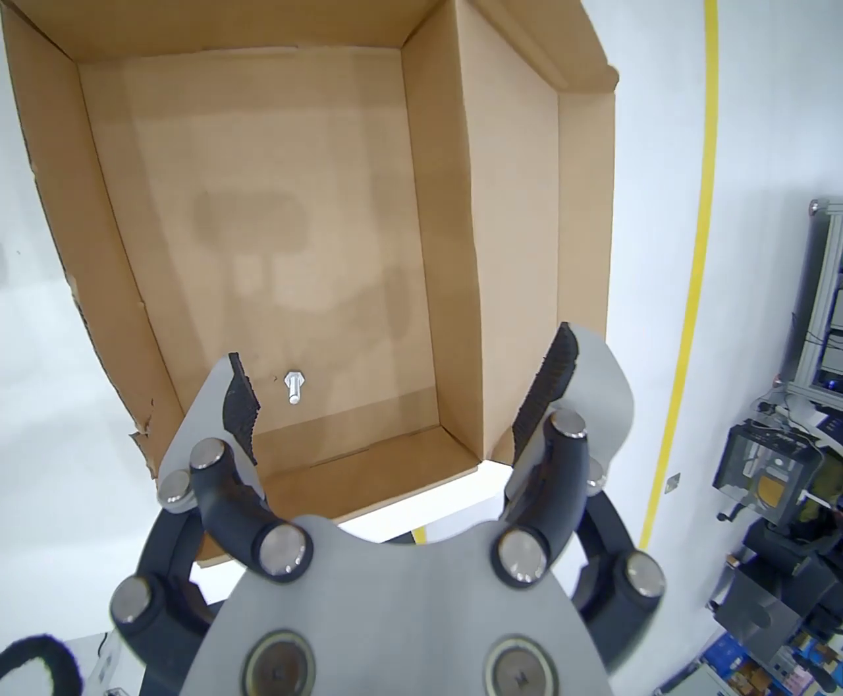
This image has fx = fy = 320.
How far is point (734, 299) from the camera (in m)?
1.514
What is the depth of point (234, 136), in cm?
20.1
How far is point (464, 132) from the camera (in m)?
0.184
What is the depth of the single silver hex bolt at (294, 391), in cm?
26.2
